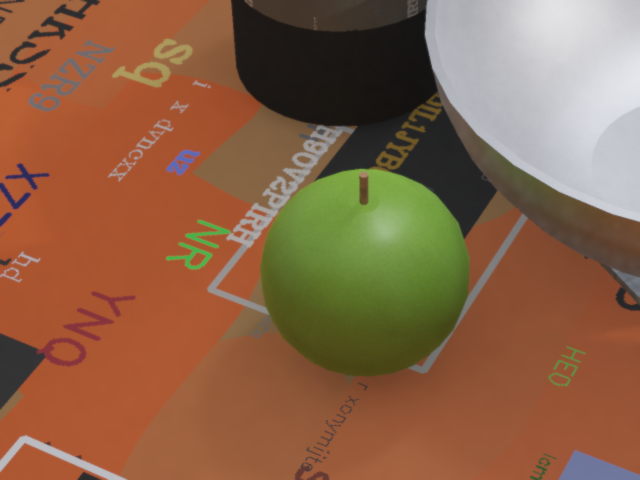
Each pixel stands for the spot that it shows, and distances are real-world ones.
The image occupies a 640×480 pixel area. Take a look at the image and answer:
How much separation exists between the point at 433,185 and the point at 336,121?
0.042 meters

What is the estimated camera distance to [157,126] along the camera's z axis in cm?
58.8

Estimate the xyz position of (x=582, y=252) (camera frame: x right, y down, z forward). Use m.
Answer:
(0.075, 0.004, 0.494)

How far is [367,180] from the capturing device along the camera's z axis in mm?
470

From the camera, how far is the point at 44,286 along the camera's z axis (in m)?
0.535

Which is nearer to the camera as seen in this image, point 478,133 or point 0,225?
point 478,133

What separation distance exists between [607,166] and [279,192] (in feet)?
0.348

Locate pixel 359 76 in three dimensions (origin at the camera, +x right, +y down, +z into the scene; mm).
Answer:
(13, -53, 566)

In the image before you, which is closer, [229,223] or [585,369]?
[585,369]

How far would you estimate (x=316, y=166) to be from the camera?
0.571 metres

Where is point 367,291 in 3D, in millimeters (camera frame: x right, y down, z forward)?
(13, 14, 467)

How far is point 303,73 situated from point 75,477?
161mm

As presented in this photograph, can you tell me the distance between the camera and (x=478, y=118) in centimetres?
53.9

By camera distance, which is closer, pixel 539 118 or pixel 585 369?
pixel 585 369

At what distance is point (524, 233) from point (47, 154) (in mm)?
161

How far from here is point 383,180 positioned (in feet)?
1.592

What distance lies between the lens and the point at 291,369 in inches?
19.98

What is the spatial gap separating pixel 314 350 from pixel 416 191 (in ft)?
0.174

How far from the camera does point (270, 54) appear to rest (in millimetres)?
570

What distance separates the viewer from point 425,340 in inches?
18.87

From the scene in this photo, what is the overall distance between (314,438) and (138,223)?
0.347 feet
